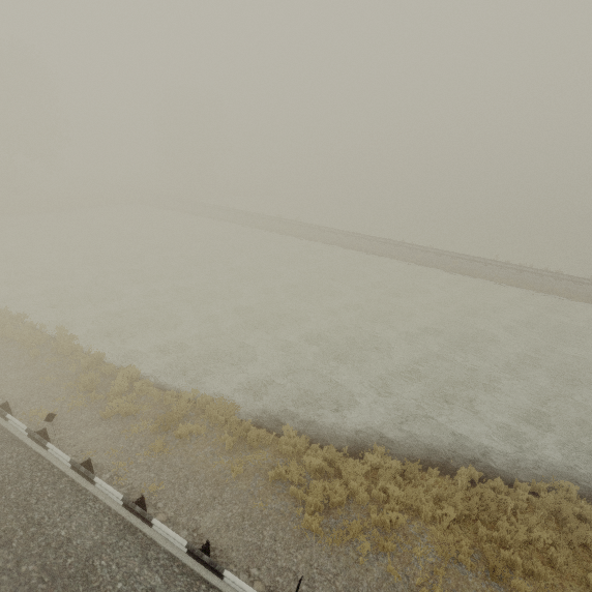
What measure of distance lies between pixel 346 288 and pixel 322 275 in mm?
3100

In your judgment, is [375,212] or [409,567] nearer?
[409,567]

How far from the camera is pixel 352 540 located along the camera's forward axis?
8.14m

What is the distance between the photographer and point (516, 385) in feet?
49.9

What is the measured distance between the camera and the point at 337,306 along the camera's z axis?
73.1 feet

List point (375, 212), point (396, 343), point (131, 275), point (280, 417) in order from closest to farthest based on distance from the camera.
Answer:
1. point (280, 417)
2. point (396, 343)
3. point (131, 275)
4. point (375, 212)

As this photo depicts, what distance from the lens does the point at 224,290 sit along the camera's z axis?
77.1ft

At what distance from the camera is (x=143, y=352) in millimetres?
15759

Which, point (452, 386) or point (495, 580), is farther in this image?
point (452, 386)

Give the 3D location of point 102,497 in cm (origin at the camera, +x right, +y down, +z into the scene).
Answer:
(-496, 520, 868)

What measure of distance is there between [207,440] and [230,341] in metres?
7.03

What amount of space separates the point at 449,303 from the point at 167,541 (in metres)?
22.3

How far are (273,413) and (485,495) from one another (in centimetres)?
713

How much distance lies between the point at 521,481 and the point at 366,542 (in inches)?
228

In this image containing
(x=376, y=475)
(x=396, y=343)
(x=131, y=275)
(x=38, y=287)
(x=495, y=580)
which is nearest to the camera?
(x=495, y=580)

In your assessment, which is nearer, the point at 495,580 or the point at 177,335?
the point at 495,580

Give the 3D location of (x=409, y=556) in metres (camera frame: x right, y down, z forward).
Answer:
(2.77, 6.34, 7.88)

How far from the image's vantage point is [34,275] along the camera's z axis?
23.3 meters

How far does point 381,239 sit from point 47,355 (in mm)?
31130
